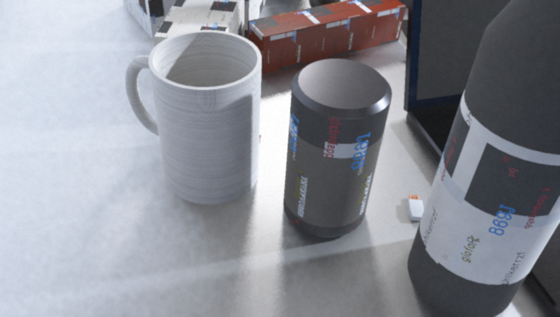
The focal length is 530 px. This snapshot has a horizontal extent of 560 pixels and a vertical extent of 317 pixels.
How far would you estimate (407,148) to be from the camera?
1.599 feet

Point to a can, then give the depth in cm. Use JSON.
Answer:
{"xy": [333, 144], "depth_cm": 33.8}

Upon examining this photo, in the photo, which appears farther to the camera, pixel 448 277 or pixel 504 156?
pixel 448 277

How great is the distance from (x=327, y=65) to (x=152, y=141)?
0.196 m

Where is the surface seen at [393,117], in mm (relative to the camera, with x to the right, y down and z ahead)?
(112, -40, 521)

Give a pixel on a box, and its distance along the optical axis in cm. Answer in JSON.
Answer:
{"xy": [325, 32], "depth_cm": 57.1}

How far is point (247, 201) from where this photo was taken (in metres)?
0.429

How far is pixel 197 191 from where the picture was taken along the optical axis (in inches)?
16.35

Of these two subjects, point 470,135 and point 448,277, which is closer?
point 470,135

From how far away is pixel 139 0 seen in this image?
60.4cm

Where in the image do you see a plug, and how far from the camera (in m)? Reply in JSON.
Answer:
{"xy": [415, 207], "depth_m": 0.424}

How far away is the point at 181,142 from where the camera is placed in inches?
15.14

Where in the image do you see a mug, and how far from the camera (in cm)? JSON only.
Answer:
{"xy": [203, 117], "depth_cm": 36.5}

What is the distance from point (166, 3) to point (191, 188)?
0.271 m

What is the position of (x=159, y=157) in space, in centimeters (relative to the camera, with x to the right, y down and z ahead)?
(-10.6, -0.1, 46.3)

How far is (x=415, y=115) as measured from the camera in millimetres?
506

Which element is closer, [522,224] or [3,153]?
[522,224]

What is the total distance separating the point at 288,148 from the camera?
375 millimetres

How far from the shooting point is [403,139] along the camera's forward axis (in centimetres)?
49.7

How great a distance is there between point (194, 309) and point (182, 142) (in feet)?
0.386

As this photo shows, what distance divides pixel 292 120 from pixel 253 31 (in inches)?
9.21
